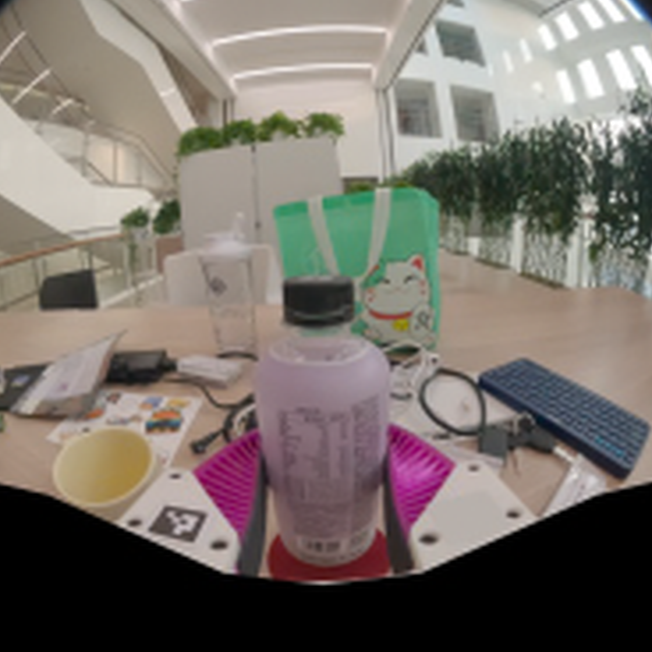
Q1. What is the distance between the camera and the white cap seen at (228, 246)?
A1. 46.3 cm

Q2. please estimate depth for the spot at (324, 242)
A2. 44.4 cm

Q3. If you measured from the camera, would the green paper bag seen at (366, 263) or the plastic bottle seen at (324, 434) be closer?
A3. The plastic bottle

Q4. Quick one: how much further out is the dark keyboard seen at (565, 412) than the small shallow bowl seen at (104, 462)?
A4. 8.3 cm

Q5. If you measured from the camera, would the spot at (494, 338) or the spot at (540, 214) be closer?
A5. The spot at (494, 338)

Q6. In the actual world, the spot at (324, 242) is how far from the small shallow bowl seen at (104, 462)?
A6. 39.5 cm

